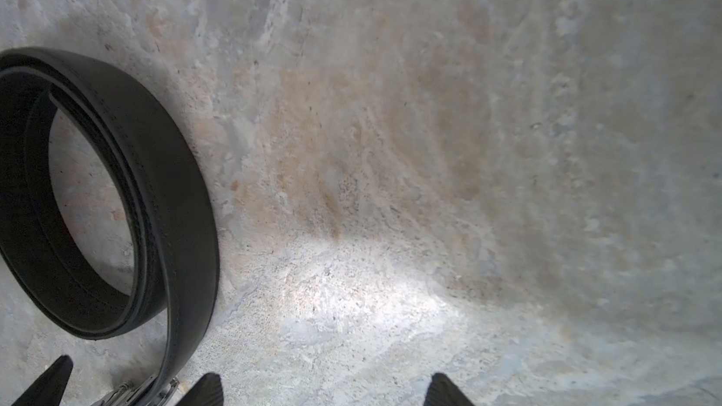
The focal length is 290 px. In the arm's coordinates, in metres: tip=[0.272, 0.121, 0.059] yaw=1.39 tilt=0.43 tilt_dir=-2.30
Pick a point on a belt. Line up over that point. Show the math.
Belt: at (114, 127)
Where the gripper would land: (363, 303)
Error right in the picture ≈ -0.103 m
Error up in the picture ≈ 0.076 m
Picture right, in the arm's axes = (cos(yaw), sin(yaw)) = (cos(1.39), sin(1.39)) = (0.180, 0.984)
Picture up, in the arm's axes = (-sin(yaw), cos(yaw)) = (-0.984, 0.180)
Move = error right * picture right + error up * picture up = -0.103 * (0.180, 0.984) + 0.076 * (-0.984, 0.180) = (-0.093, -0.088) m
Target = tip + move = (0.272, 0.121) + (-0.093, -0.088) = (0.179, 0.033) m
Length of the move = sqrt((-0.093)^2 + (-0.088)^2) = 0.128 m
Lined up already (within 0.02 m)? 0.128 >= 0.02, so no
